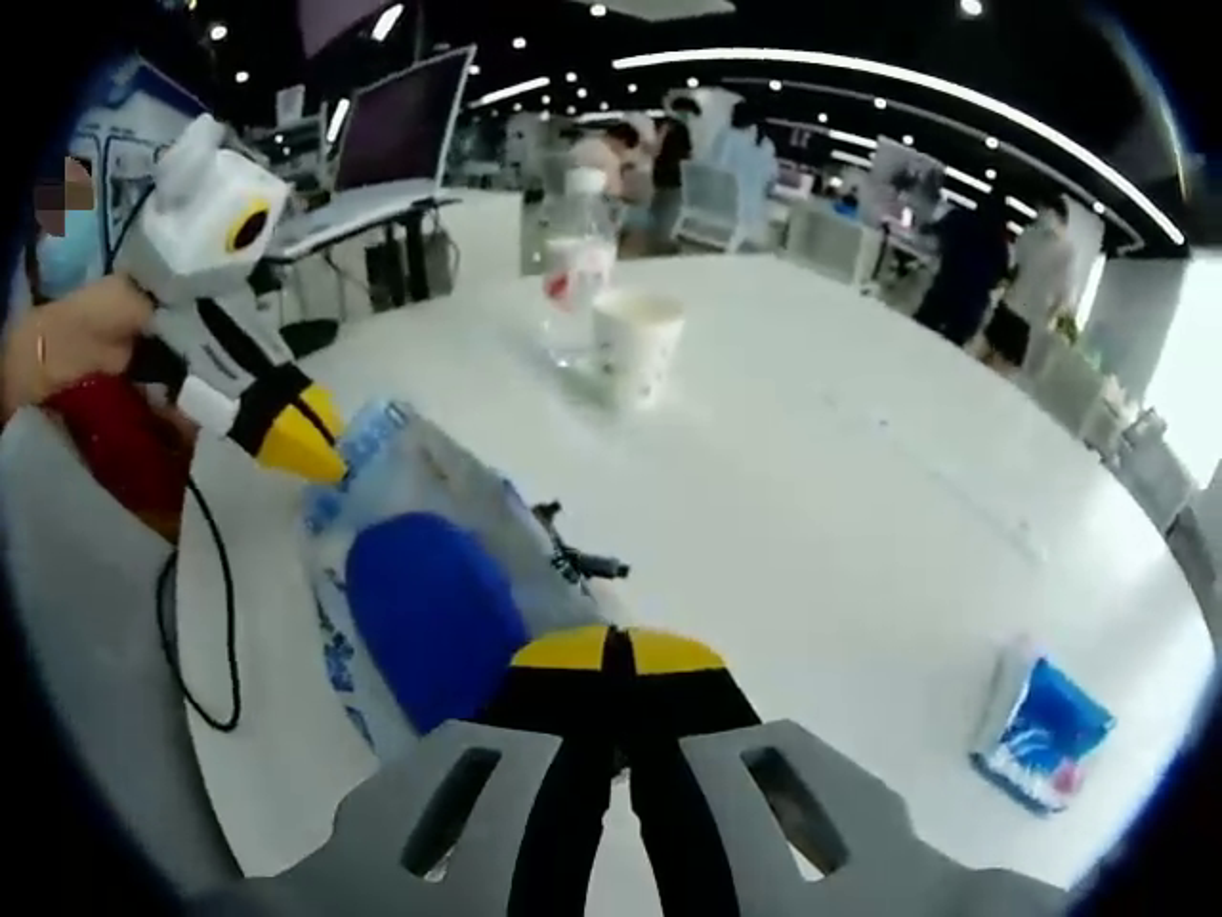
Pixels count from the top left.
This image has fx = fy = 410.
the depth move for the monitor @ (413, 134) to reach the paper cup @ (638, 325), relative to the camera, is closer
Carrying the monitor @ (413, 134) to the paper cup @ (638, 325) means a horizontal move to the right in the frame.
Looking at the image, the monitor @ (413, 134) is positioned relative to the paper cup @ (638, 325) in this vertical direction: up.
